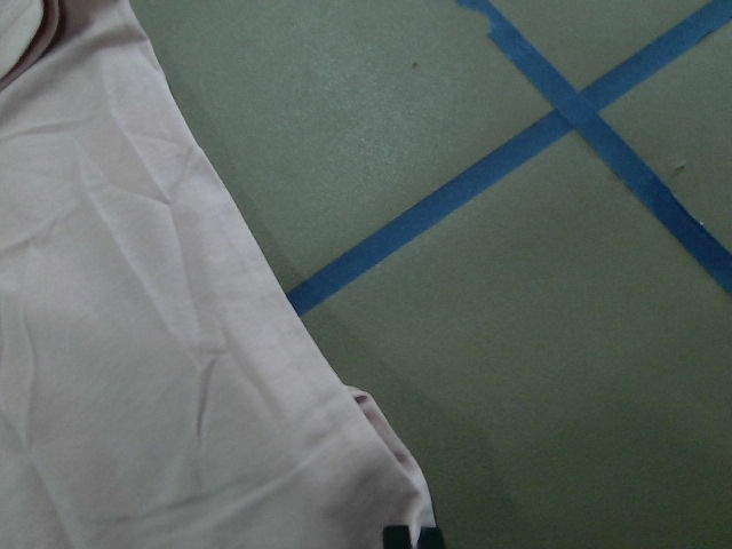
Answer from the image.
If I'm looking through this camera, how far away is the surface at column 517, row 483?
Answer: approx. 15.9 cm
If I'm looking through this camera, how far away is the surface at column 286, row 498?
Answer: approx. 15.9 cm
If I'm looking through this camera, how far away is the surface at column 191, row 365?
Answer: approx. 17.3 cm
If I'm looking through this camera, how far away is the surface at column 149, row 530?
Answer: approx. 16.9 cm
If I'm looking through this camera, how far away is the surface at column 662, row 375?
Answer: approx. 16.0 cm
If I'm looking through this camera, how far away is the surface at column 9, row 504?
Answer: approx. 17.9 cm
